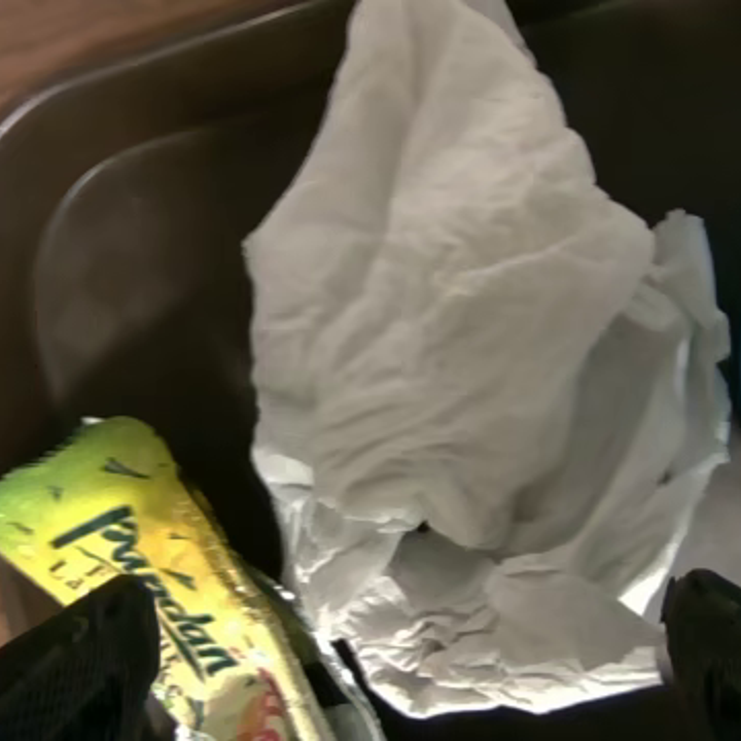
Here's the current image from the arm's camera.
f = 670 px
[request] How far must the end effector travel sideways and vertically to aim directly at the dark tray at (134, 167)?
a) left 6 cm; up 5 cm
b) left 6 cm; down 5 cm
c) right 6 cm; up 5 cm
d) right 6 cm; down 5 cm
[reply] a
[request] Distance from the jaw tips to the dark tray at (134, 167) along the approach axis?
a) 5 cm
b) 3 cm
c) 8 cm
[reply] c
